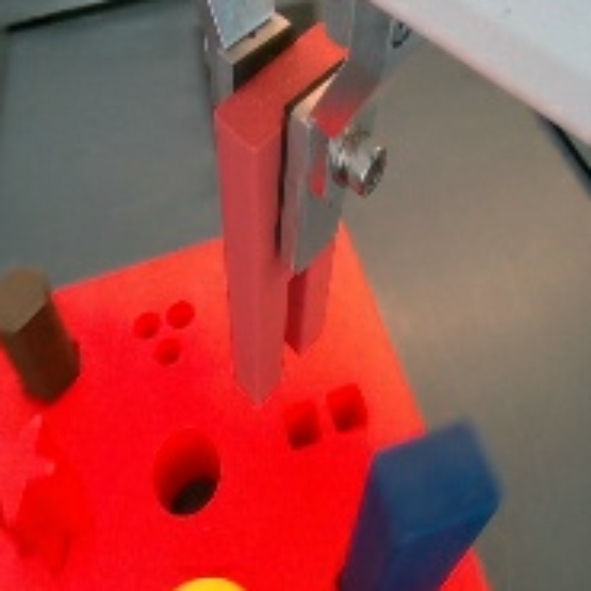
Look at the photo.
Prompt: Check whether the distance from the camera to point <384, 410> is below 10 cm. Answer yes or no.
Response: No

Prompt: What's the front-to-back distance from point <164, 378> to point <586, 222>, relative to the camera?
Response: Around 13.2 cm

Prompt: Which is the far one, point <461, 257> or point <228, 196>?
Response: Point <461, 257>

